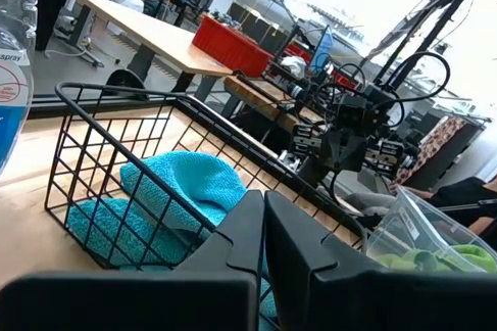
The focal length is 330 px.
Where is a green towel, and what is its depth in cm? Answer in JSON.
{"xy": [425, 261], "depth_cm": 43.9}
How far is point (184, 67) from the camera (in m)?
1.46
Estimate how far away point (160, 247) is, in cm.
25.7
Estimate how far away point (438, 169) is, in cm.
492.4
